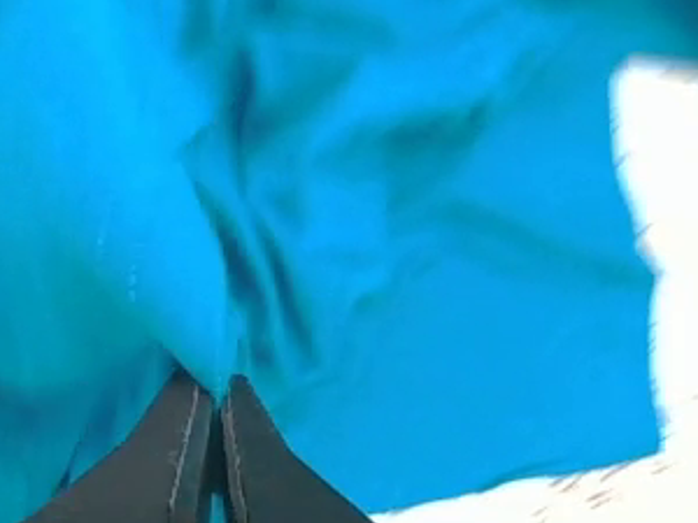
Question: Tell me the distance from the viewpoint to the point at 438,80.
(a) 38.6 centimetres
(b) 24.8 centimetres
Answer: (b) 24.8 centimetres

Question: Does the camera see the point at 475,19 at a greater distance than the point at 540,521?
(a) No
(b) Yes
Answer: (a) No

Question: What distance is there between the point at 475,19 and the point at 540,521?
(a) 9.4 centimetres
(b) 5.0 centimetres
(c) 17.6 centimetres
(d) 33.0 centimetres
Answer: (c) 17.6 centimetres

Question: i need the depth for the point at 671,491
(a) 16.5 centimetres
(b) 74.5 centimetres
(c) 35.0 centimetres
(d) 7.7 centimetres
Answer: (c) 35.0 centimetres

